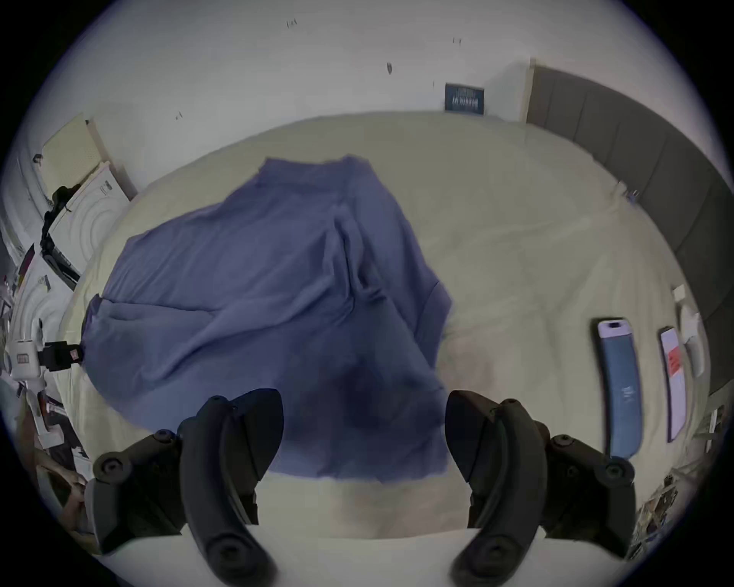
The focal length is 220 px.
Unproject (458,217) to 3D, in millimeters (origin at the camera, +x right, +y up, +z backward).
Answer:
(98, 82, -209)

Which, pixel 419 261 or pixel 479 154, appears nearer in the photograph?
pixel 419 261

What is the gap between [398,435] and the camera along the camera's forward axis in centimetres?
14.1

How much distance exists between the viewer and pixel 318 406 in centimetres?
15.7

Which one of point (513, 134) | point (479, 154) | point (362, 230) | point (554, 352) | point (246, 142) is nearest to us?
point (554, 352)

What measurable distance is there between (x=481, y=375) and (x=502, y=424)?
69 millimetres

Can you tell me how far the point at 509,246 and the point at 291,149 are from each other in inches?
18.33

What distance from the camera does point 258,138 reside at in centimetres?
57.0

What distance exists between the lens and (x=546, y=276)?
161 millimetres

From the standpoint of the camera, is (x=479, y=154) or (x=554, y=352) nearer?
(x=554, y=352)

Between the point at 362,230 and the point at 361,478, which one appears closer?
the point at 361,478

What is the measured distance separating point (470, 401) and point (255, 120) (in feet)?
3.684

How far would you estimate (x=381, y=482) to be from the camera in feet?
0.408

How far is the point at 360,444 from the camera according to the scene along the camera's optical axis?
0.460 ft

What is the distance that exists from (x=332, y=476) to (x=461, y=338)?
0.474 ft

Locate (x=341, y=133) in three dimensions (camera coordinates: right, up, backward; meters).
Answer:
(-0.060, 0.378, -0.422)

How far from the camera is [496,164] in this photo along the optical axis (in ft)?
0.908

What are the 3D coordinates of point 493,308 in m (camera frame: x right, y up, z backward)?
(0.099, -0.012, -0.153)

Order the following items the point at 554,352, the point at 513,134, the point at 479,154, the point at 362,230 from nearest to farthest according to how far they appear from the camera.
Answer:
the point at 554,352 < the point at 362,230 < the point at 479,154 < the point at 513,134

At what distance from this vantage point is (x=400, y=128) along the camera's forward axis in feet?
1.361

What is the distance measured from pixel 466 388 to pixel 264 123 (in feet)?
3.610

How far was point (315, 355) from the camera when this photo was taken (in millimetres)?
180

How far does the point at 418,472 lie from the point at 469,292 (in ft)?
0.486
